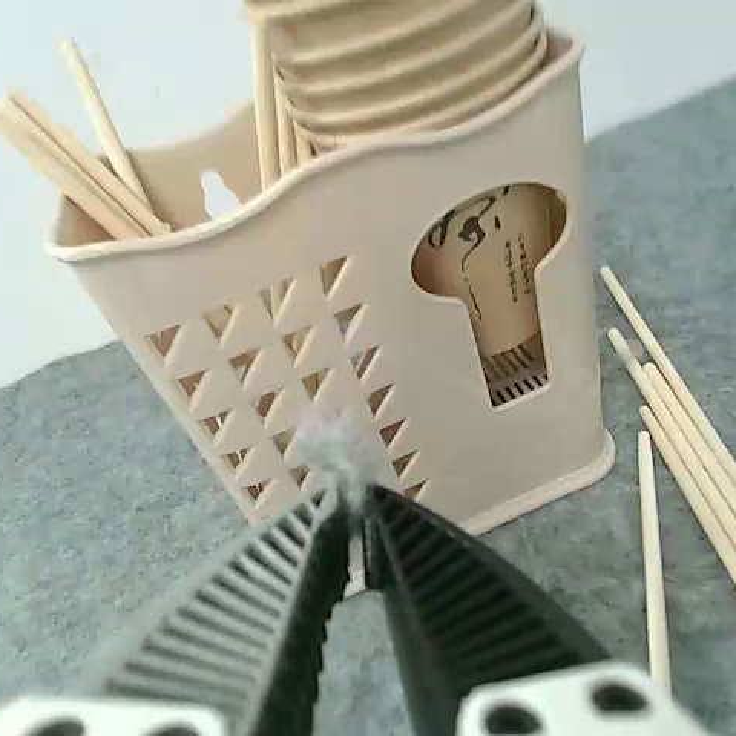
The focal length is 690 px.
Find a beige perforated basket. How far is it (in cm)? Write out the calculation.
Pixel: (345, 307)
Endpoints: (144, 373), (591, 265)
Size in pixels = √((591 − 144)² + (373 − 265)²) = 460 px
True size ≈ 13.4 cm
Depth = focal length × true size ÷ size in pixels = 690 × 13.4 ÷ 460 = 20.1 cm
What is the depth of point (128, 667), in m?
0.080
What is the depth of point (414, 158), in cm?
16.9
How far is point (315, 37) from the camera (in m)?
0.159
